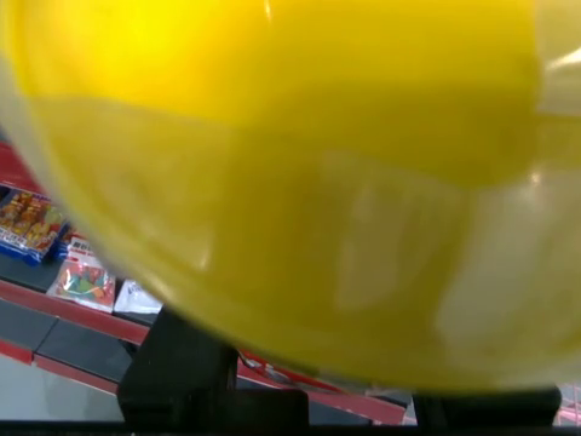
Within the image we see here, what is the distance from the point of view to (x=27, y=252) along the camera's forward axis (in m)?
0.710

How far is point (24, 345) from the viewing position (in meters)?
1.043

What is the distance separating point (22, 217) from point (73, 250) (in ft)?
0.461

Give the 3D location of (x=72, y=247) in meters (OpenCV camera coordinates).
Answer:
(-0.396, 0.054, 0.712)

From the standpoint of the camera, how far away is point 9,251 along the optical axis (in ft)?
2.363

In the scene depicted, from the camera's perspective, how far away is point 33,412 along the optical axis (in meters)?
1.035

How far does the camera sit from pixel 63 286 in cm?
69.4

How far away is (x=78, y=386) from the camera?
1.050m

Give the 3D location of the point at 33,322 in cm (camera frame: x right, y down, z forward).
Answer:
(-70.5, 28.7, 107.3)

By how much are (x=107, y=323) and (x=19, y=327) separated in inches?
22.80

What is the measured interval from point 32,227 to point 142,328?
11.73 inches

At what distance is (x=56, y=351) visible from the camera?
1.036m

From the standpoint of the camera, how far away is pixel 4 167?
340 millimetres

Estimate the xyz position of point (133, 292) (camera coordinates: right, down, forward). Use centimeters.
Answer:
(-27.3, 13.0, 68.8)

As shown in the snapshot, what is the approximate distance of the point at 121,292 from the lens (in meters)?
0.688
